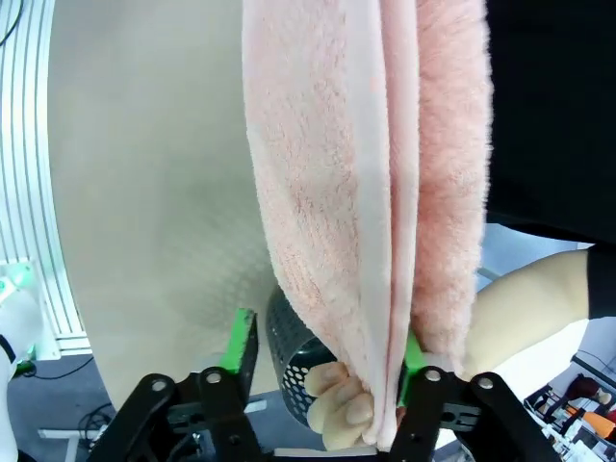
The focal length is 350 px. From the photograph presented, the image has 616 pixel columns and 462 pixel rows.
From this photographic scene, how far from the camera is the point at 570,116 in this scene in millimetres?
318

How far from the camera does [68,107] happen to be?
1.379 feet

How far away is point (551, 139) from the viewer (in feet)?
1.147

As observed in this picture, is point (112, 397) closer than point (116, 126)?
No

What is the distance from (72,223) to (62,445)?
203.5cm

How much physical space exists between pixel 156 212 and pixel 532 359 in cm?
137.1

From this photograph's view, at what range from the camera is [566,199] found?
0.363 metres

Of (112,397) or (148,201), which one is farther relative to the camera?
(112,397)

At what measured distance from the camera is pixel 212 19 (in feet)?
1.509

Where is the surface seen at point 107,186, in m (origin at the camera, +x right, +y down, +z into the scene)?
(-0.315, -0.079, 0.479)

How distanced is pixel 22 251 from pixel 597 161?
3.232 feet

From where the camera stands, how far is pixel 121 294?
0.530 m

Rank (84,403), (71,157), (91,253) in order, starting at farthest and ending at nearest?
(84,403) > (91,253) > (71,157)

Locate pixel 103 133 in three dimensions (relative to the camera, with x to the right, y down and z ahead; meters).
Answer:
(-0.314, -0.159, 0.454)

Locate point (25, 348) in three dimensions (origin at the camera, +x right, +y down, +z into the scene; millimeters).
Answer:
(-582, 229, 519)

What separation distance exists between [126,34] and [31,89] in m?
0.275

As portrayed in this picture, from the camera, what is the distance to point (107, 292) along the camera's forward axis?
521mm

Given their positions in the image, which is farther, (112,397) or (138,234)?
(112,397)

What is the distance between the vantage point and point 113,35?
0.413 meters

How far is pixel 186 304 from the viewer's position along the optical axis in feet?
1.893

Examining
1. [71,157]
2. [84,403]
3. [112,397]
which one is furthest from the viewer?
[84,403]

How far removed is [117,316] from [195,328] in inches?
5.68

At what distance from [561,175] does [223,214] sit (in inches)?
19.80
